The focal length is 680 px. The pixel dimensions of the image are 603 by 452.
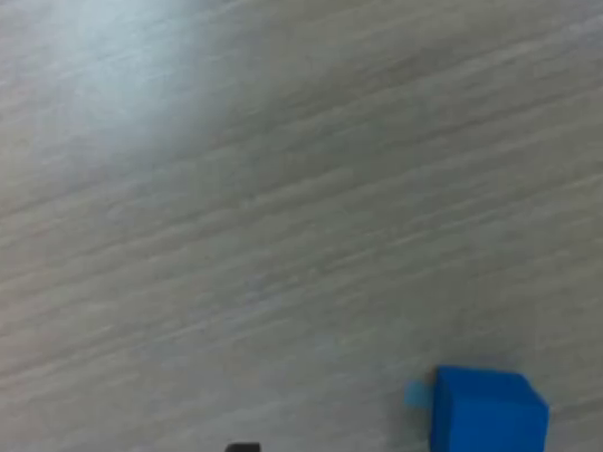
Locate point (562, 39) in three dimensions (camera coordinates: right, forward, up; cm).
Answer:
(7.2, 18.7, 5.1)

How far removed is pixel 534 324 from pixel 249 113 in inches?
4.05

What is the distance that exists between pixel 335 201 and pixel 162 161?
52 millimetres

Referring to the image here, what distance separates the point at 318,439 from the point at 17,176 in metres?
0.12

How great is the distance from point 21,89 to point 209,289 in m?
0.08

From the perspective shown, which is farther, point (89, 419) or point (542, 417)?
point (89, 419)

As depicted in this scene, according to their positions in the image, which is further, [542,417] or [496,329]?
[496,329]

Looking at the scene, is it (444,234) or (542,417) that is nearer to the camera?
(542,417)

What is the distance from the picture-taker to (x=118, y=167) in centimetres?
20.1

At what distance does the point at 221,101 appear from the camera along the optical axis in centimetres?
19.6

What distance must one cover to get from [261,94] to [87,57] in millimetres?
50

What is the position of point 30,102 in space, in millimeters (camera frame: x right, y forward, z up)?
(-78, 200, 36)

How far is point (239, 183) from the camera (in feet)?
0.65

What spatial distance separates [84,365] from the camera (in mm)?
210

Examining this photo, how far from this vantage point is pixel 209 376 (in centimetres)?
20.8

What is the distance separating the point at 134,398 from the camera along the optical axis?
21.0 centimetres

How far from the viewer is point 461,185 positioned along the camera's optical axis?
0.20 m

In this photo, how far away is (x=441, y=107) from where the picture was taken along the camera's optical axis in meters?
0.19

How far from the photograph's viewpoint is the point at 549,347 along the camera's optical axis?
0.20m

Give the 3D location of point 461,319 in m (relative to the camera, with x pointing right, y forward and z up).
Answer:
(0.047, 0.200, -0.028)

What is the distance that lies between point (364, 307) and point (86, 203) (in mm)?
87
